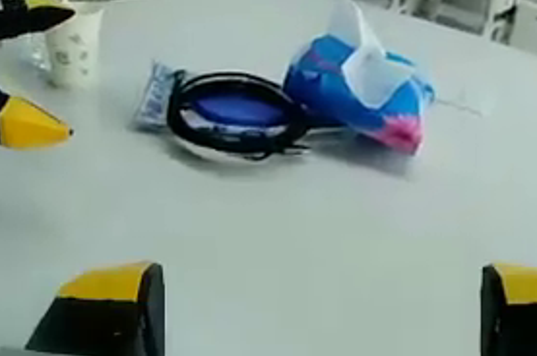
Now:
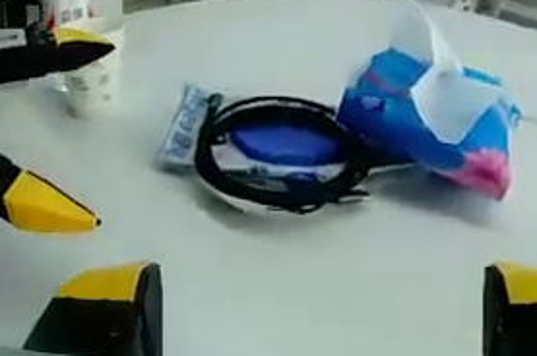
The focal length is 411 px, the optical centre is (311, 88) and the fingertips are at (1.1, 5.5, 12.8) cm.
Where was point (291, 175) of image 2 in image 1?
[245, 132]
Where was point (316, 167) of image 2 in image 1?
[266, 127]
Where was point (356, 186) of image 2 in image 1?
[297, 141]
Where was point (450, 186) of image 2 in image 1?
[376, 146]
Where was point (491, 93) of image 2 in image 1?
[406, 72]
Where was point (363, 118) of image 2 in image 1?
[304, 90]
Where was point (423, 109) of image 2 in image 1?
[352, 82]
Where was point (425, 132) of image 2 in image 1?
[353, 100]
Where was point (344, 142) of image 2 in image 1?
[288, 110]
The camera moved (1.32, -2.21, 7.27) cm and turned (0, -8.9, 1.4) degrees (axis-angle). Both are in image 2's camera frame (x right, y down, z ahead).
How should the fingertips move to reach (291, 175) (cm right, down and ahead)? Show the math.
Match in image 1: (245, 132)
Lens distortion: small
With the camera's turn undone = (245, 132) rotated by (0, 8.9, -1.4) degrees = (310, 132)
Parallax in y = 132 - 175 = -43 px
Pixels from centre = 132 - 88 = 44 px
Depth = (focal length * move down - pixels from centre * move ahead) / parallax = (411 * (-2.21) - 44 * 7.27) / (-43) = (-908.31 - 319.88) / (-43) = -1228.19 / (-43) = 28.6 cm
Right of the camera = (x - centre x) * depth / focal length = (291 - 311) * 28.6 / 411 = -1.4 cm
Down from the camera = (y - centre y) * depth / focal length = (175 - 88) * 28.6 / 411 = 6.1 cm
Offset = (right, down, depth) - fingertips = (-1.4, 6.1, 28.6) - (1.1, 5.5, 12.8) = (-2.5, 0.6, 15.8) cm
Between the fingers? no
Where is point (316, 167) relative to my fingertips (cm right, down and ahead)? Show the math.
Match in image 1: (266, 127)
Lens distortion: small
With the camera's turn undone = (266, 127) rotated by (0, 8.9, -1.4) degrees = (331, 127)
Parallax in y = 127 - 167 = -40 px
Pixels from centre = 127 - 88 = 39 px
Depth = (focal length * move down - pixels from centre * move ahead) / parallax = (411 * (-2.21) - 39 * 7.27) / (-40) = (-908.31 - 283.53) / (-40) = -1191.84 / (-40) = 29.8 cm
Right of the camera = (x - centre x) * depth / focal length = (316 - 311) * 29.8 / 411 = 0.4 cm
Down from the camera = (y - centre y) * depth / focal length = (167 - 88) * 29.8 / 411 = 5.7 cm
Offset = (right, down, depth) - fingertips = (0.4, 5.7, 29.8) - (1.1, 5.5, 12.8) = (-0.7, 0.2, 17.0) cm
Between the fingers? no
